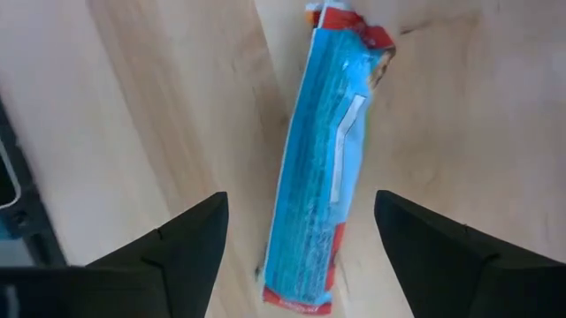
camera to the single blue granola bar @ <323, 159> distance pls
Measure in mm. 114mm.
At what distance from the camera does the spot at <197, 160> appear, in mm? 140mm.
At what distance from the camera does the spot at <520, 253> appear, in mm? 62mm.
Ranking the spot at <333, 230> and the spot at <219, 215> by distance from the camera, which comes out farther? The spot at <333, 230>.
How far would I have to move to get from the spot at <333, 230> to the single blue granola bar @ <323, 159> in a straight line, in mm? 31mm.
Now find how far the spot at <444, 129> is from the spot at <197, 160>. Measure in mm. 114mm.
